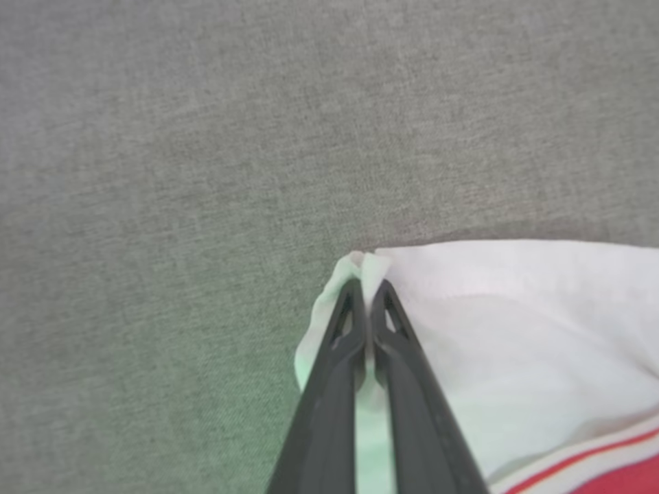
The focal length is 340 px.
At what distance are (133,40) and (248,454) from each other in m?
0.149

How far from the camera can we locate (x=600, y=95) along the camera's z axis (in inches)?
4.64

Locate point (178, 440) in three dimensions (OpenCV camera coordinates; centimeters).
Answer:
(-5.1, 6.5, 12.0)

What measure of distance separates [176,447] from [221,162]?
0.097m

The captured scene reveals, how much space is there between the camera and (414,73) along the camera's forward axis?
0.119 meters

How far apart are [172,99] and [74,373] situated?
0.098m

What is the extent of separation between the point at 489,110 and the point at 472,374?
95 mm

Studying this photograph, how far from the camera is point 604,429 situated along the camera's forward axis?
0.359 ft

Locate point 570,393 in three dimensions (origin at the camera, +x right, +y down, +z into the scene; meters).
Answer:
(0.083, 0.051, 0.107)

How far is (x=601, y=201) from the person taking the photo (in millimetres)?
116

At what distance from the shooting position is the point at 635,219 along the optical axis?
116 mm

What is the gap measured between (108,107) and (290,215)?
0.072m

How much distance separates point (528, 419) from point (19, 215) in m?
0.185

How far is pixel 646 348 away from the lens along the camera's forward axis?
10.8 cm

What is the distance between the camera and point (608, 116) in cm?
11.7

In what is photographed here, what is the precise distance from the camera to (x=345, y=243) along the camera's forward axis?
11.6cm

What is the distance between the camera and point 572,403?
0.353ft

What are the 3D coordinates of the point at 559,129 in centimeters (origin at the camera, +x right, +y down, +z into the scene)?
(8.8, -4.5, 11.7)
